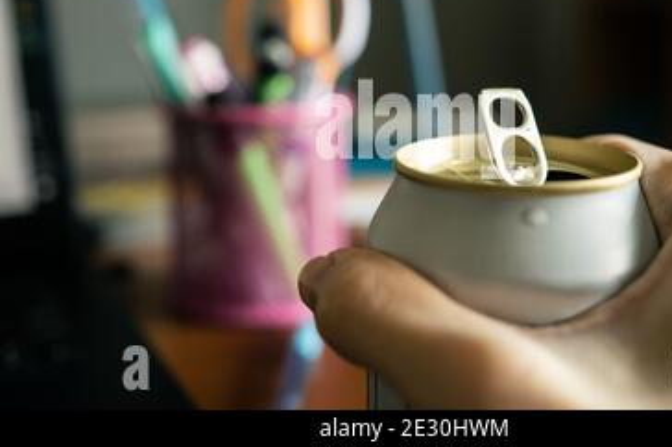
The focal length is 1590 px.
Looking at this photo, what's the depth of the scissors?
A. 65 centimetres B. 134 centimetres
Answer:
A. 65 centimetres
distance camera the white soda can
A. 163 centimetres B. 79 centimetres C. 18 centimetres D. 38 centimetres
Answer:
D. 38 centimetres
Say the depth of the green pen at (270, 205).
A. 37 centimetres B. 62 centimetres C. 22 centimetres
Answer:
B. 62 centimetres
